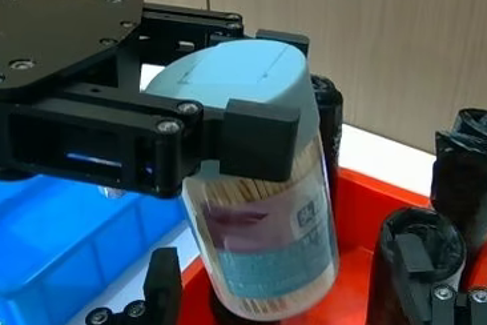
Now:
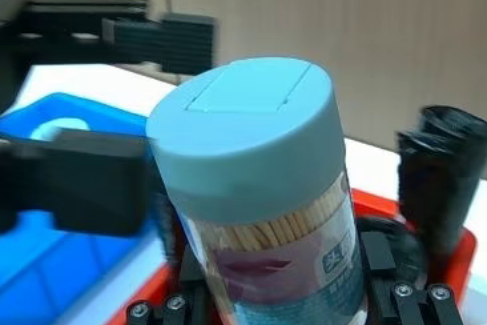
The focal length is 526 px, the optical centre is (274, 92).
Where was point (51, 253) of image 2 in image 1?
[104, 229]
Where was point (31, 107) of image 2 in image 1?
hidden
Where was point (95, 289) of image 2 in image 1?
[138, 265]
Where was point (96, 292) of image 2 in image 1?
[140, 267]
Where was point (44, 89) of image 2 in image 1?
hidden
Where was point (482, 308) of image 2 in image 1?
out of view
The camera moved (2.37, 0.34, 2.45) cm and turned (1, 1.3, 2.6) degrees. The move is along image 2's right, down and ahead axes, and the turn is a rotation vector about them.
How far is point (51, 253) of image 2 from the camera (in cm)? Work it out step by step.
Same point in image 1: (104, 229)
Lens distortion: small
Corrected for the turn = (104, 229) rotated by (-1, -1.3, -2.6) degrees = (97, 248)
Parallax in x = 97 - 51 = 46 px
Pixels from centre = 97 - 274 = -177 px
Depth = (focal length · move right - pixels from centre · move ahead) / parallax = (526 · 2.37 - (-177) · 2.45) / 46 = (1246.62 - (-433.65)) / 46 = 1680.27 / 46 = 36.5 cm
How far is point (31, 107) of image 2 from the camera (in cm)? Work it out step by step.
Same point in image 1: hidden, so can't triangulate
Depth by eye ≈ 52.1 cm
